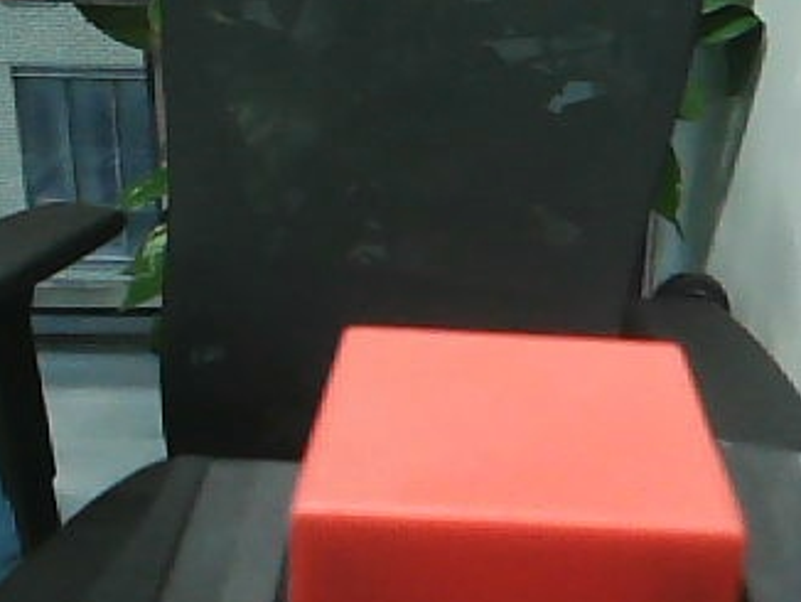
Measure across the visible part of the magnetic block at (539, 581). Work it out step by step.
Physical size ≈ 3.5 cm
Endpoints: (286, 581), (745, 581)
Size in pixels = 745 - 286 = 459 px
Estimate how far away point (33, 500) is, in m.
1.027
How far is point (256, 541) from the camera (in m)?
0.100
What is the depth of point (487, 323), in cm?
107.9
